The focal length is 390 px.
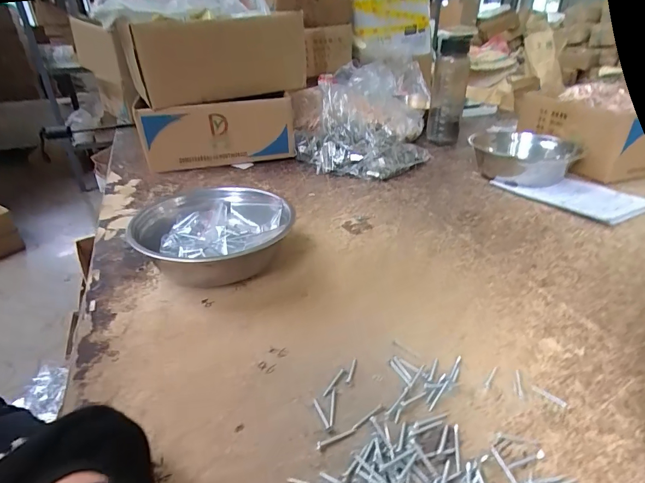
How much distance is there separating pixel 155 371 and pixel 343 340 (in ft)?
0.595

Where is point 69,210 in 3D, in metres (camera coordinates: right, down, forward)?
(-1.497, -0.186, 2.280)

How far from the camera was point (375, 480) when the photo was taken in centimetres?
27.2

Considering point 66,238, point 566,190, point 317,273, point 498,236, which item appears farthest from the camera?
point 66,238

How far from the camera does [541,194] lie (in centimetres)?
71.8

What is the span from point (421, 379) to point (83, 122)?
8.502 ft

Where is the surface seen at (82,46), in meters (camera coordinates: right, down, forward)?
(-0.806, -0.656, 1.292)

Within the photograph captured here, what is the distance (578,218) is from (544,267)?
187 millimetres

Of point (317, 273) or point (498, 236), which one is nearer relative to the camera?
point (317, 273)

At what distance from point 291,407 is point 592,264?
44.6 cm

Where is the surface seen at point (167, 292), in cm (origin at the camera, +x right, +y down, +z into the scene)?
(-18.6, 6.1, 46.1)

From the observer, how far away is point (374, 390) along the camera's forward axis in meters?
0.341

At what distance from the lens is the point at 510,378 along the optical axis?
35.6cm

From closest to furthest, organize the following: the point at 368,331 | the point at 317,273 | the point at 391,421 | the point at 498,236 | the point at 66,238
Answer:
the point at 391,421, the point at 368,331, the point at 317,273, the point at 498,236, the point at 66,238

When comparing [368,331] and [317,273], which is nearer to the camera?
[368,331]

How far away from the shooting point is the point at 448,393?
338 millimetres

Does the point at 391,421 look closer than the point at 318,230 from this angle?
Yes

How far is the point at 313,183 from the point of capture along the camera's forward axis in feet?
2.538

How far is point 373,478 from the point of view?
0.273m

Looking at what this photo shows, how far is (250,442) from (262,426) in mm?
16

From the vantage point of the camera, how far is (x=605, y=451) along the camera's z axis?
29.7 centimetres

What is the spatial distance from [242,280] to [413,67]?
134.0 centimetres

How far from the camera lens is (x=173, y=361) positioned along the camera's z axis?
1.222ft
